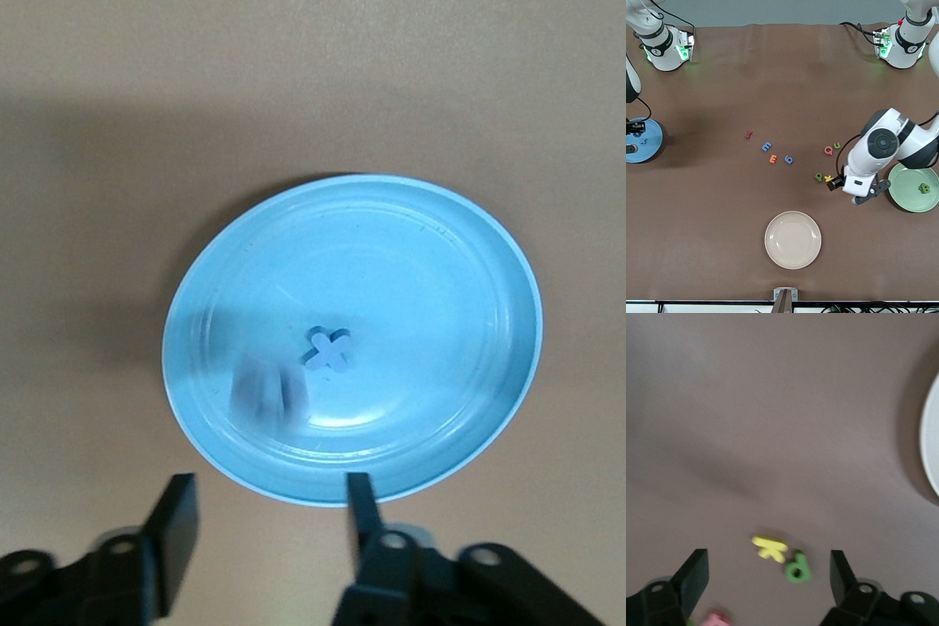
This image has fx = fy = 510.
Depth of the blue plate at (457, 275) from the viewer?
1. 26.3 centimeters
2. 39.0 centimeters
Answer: 1. 26.3 centimeters
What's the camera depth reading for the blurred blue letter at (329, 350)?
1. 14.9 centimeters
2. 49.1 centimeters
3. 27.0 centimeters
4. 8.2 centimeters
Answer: 3. 27.0 centimeters
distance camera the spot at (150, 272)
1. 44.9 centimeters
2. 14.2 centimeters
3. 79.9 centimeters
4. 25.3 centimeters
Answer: 4. 25.3 centimeters
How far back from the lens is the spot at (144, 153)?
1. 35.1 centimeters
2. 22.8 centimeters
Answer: 2. 22.8 centimeters
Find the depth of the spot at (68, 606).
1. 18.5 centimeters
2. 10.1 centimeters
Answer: 2. 10.1 centimeters
